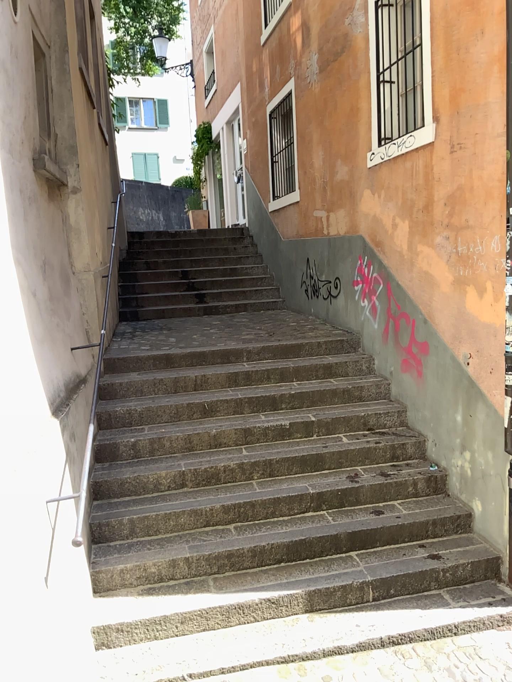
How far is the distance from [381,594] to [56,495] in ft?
6.81

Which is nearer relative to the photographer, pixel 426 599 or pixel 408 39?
pixel 426 599

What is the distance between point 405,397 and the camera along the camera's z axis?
4824 millimetres

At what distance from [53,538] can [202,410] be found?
211 centimetres

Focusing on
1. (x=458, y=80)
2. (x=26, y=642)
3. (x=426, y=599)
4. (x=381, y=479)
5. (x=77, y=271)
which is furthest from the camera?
(x=77, y=271)

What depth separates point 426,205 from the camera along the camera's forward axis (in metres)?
4.27

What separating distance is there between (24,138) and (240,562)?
302 centimetres

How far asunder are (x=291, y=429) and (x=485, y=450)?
1.50 m

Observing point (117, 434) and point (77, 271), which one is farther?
point (77, 271)

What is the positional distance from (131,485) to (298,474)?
123 cm

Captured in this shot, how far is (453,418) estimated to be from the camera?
160 inches

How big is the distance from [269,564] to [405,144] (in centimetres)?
330

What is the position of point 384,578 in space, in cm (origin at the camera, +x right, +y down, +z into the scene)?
(78, 147, 350)

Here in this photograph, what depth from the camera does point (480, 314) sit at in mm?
3785

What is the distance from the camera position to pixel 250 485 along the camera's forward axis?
412 cm

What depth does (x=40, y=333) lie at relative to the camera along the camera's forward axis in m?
3.35

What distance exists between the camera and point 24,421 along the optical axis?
8.77 ft

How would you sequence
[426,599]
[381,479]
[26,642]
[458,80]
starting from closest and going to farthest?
[26,642] < [426,599] < [458,80] < [381,479]

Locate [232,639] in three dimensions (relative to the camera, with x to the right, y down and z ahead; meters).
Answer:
(-0.14, 1.68, 3.18)

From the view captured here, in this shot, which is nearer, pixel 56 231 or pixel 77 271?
pixel 56 231

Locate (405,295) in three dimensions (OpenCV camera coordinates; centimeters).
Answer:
(122, -36, 466)

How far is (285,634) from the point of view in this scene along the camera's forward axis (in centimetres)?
321

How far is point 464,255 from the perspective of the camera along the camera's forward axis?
385 centimetres
